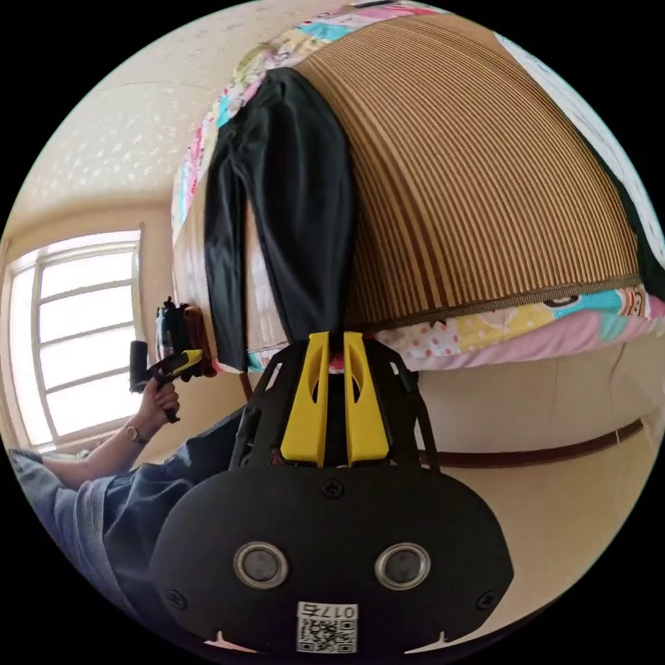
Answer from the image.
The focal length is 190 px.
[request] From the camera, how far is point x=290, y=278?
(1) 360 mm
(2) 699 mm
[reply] 1
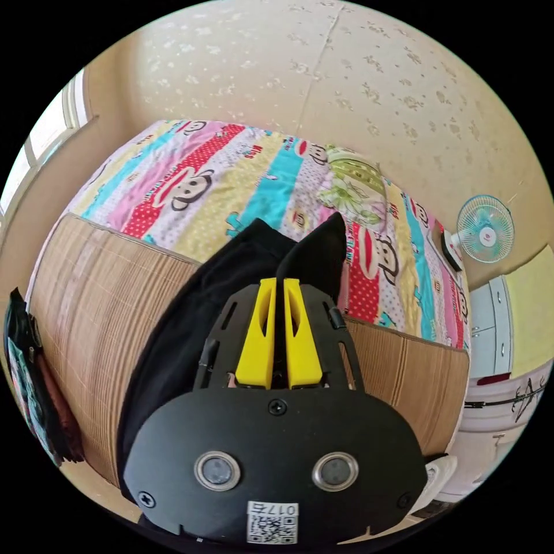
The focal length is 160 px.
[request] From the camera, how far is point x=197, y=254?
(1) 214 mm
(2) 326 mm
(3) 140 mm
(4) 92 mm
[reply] 2
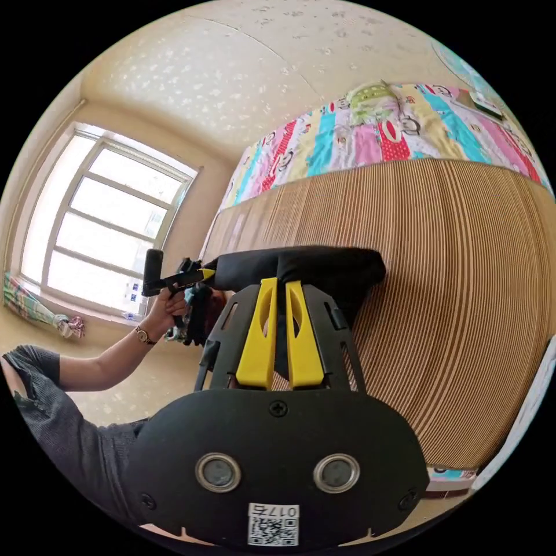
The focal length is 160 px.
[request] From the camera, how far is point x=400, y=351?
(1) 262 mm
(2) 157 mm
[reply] 1
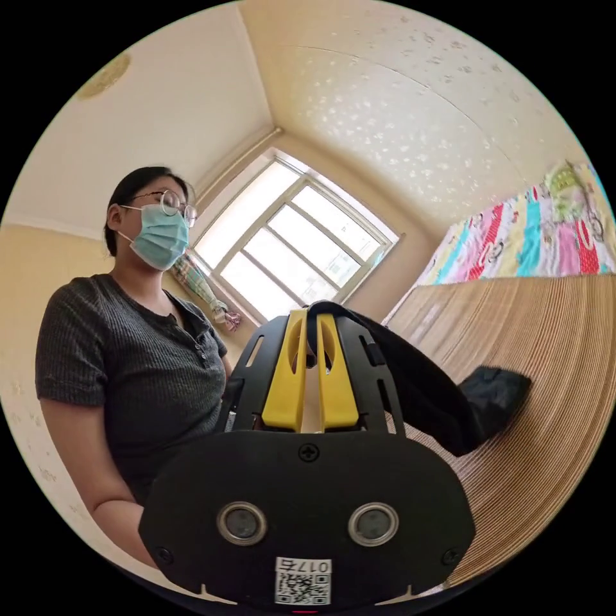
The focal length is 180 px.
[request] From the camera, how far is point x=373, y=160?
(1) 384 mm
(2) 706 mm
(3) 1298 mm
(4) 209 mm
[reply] 3
